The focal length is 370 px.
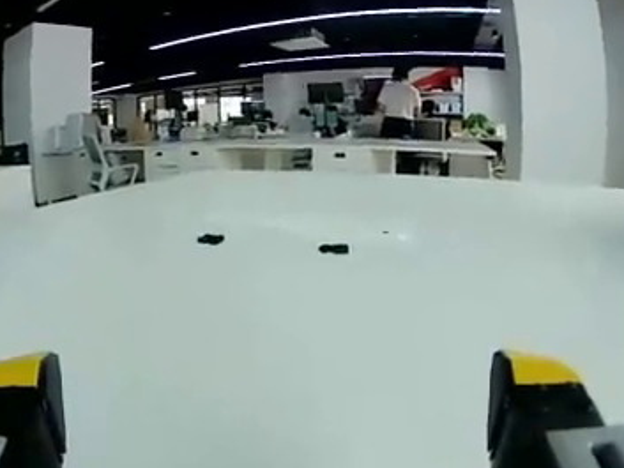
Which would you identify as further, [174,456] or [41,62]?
[41,62]

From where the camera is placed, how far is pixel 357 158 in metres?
2.397

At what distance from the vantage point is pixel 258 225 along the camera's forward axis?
52.7 centimetres

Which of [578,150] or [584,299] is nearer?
[584,299]

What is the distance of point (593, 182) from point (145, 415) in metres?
2.796

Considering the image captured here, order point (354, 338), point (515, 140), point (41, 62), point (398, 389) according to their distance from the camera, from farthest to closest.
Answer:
1. point (41, 62)
2. point (515, 140)
3. point (354, 338)
4. point (398, 389)

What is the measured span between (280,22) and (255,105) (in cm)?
118.7

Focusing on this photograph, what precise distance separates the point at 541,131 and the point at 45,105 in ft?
17.291

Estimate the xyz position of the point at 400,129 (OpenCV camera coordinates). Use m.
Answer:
(0.930, -1.059, 3.693)

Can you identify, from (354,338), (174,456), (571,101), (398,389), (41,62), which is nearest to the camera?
(174,456)

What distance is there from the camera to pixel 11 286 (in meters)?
0.287

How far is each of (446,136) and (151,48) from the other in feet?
13.886

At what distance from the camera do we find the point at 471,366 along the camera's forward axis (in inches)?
8.17

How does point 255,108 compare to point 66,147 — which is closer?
point 66,147

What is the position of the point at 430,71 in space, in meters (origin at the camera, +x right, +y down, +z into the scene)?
(1.749, -2.276, 4.812)

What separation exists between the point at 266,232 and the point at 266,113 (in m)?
4.604

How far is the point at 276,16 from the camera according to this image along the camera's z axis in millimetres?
4249

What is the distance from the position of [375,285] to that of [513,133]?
2.610 metres

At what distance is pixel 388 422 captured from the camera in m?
0.169

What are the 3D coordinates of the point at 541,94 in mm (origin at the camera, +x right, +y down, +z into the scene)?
(1547, -865, 2005)

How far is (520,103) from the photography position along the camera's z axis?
212.7cm

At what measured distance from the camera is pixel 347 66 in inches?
190.30

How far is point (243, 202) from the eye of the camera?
674 millimetres
